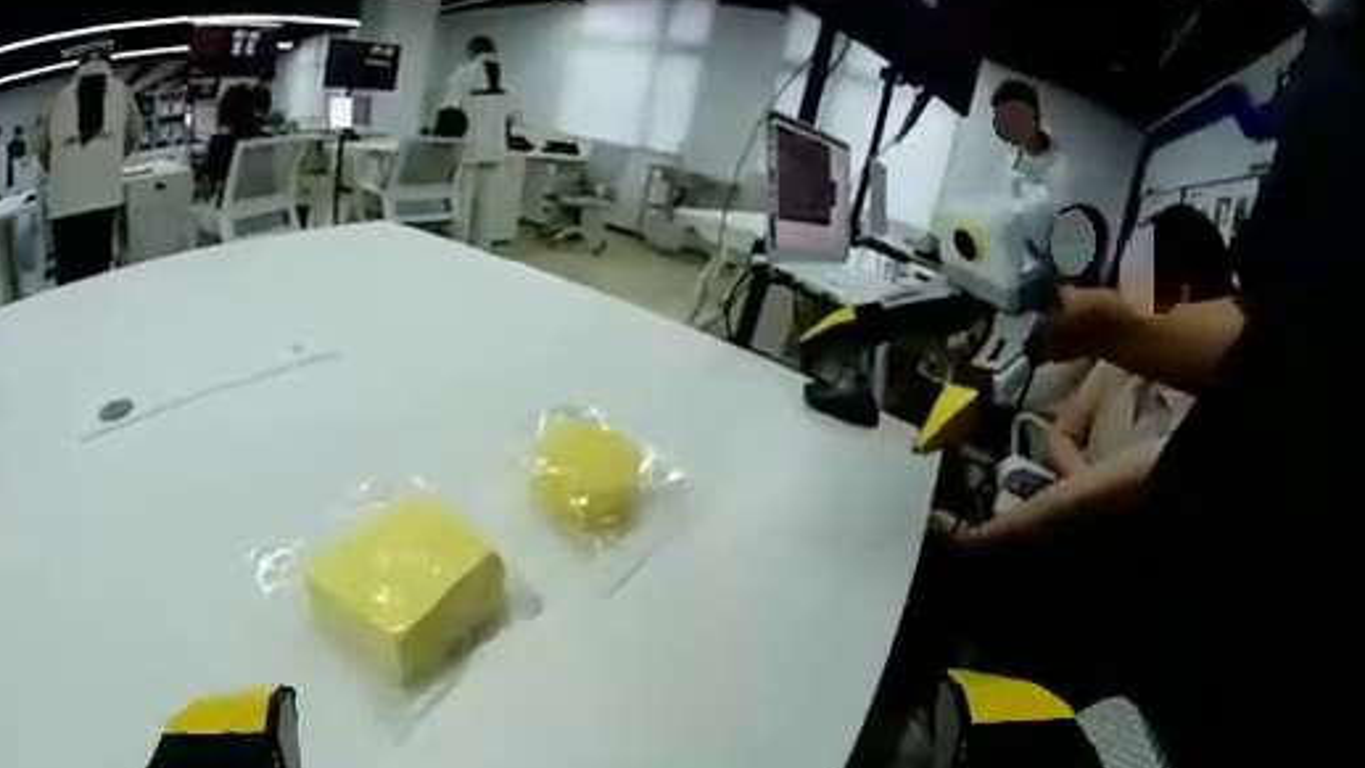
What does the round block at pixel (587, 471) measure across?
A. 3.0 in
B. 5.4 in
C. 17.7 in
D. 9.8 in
A
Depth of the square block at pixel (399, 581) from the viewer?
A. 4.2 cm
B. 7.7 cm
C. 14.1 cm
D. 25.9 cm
D
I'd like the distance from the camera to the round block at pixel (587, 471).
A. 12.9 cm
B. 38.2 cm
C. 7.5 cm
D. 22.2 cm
B
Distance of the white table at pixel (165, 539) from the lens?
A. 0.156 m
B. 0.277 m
B
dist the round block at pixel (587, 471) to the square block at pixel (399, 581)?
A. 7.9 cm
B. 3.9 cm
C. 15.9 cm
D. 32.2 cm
C
